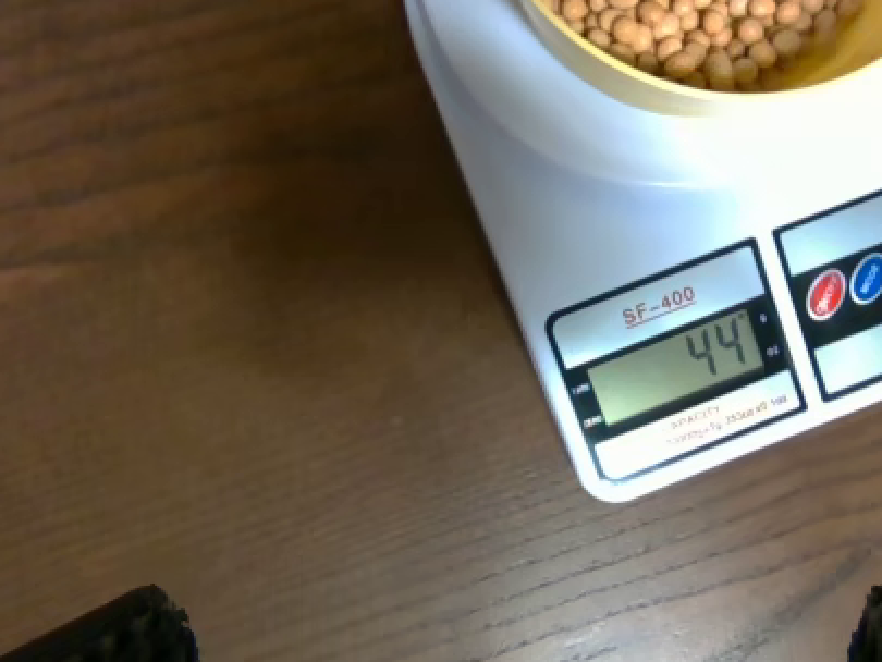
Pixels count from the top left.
**From this vantage point, how far off is the scale at 756,260?
[A] 461 millimetres
[B] 210 millimetres**
[B]

**The display at 700,358 width?**
18 millimetres

**Give an estimate of the overall length of the display at 700,358.
[A] 23 millimetres
[B] 51 millimetres
[C] 110 millimetres**
[B]

